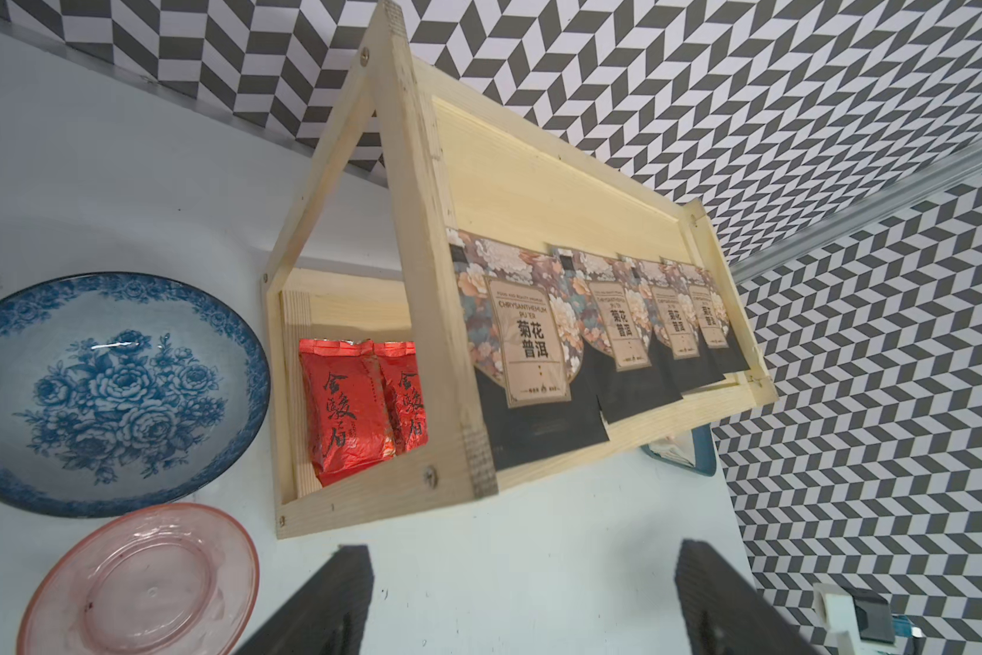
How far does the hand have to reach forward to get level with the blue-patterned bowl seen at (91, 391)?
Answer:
0.124 m
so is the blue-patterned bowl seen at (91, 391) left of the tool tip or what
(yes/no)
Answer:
yes
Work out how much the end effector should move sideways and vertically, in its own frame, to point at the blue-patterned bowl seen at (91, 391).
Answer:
0.237 m to the left, 0.042 m down
